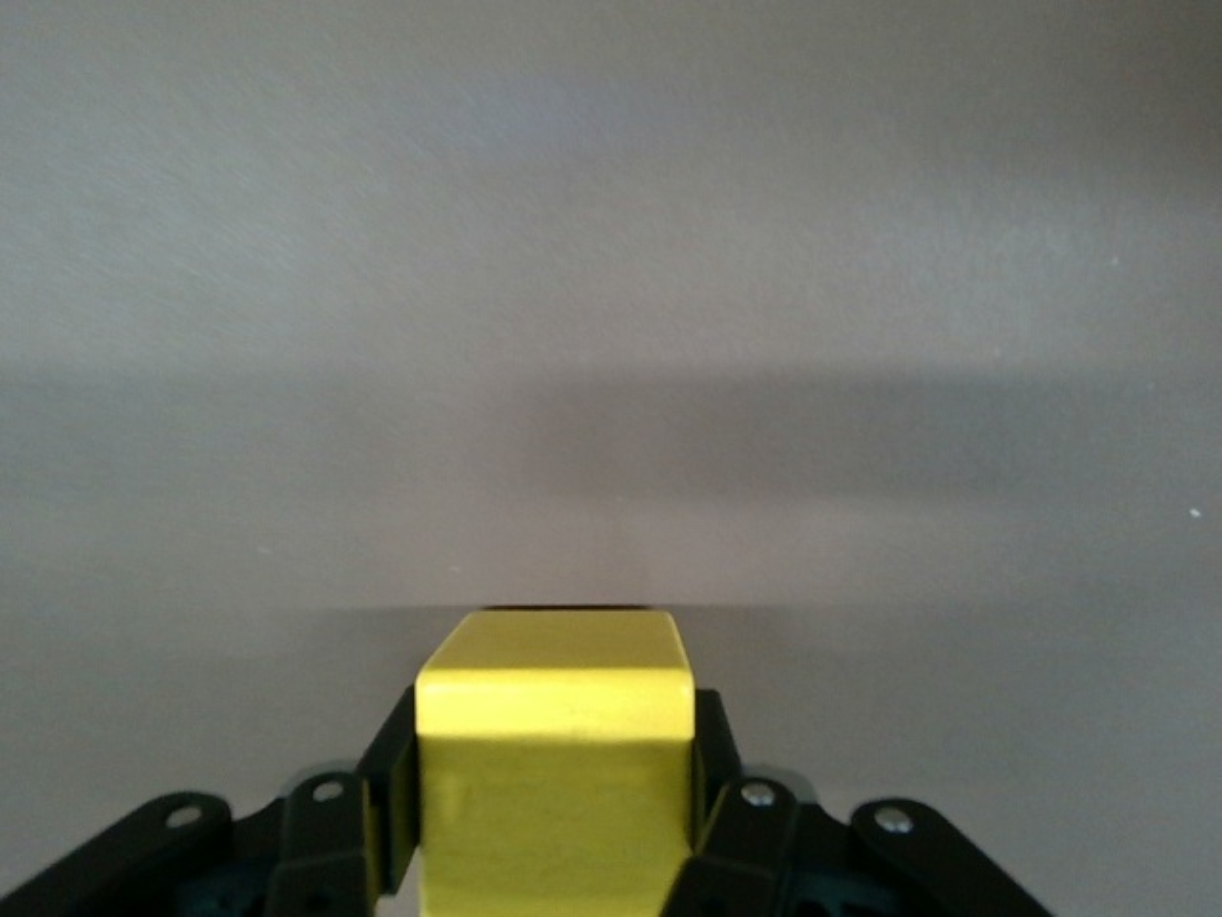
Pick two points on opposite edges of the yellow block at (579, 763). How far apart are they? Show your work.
Physical span ≈ 4.8 cm
Edge pixels: (421, 763), (690, 763)
Span in the image = 690 - 421 = 269 px
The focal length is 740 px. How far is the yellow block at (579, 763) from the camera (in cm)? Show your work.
Depth = focal length · physical span / span in the image = 740 · 4.8 / 269 = 13.2 cm
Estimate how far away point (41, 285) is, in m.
0.162
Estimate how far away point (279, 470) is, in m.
0.172
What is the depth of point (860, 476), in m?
0.178
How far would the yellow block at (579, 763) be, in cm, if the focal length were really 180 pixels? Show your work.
Depth = focal length · physical span / span in the image = 180 · 4.8 / 269 = 3.2 cm
